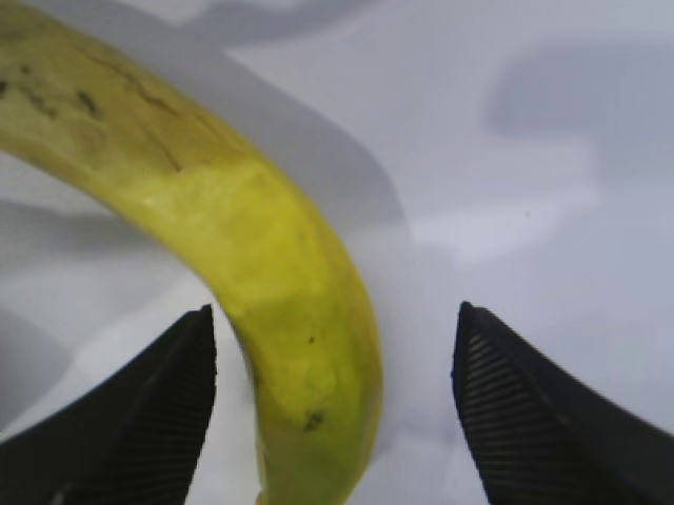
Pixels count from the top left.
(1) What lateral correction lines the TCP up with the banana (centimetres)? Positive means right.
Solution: -4.7
